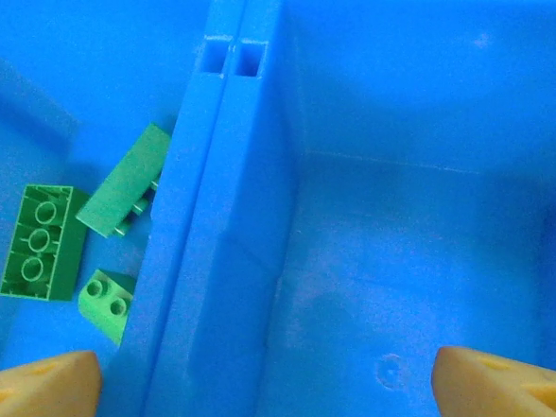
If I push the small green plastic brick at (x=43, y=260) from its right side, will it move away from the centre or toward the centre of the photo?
away from the centre

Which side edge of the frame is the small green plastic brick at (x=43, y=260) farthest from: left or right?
right

